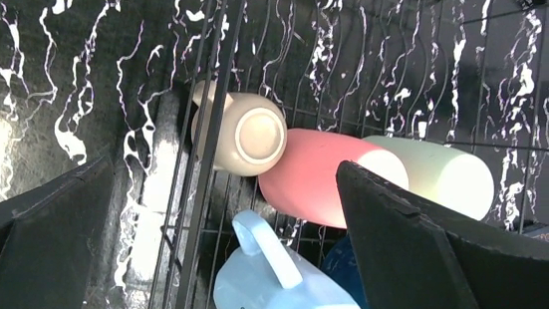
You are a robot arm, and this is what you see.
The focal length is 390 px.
If the goal is clearance from the pink cup, is the correct sideways move for the gripper right or left?
=> left
The beige handled mug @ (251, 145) right or left of gripper?
=> right
